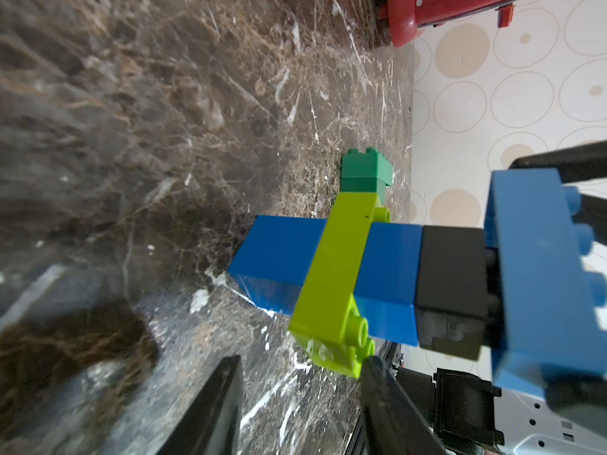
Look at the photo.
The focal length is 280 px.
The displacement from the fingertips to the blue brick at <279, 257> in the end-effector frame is 1 cm to the left, 2 cm up and 4 cm forward.
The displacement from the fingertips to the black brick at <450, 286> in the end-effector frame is 5 cm to the right, 3 cm up and 0 cm forward.
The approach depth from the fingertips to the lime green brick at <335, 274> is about 2 cm.
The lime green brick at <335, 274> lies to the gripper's right.
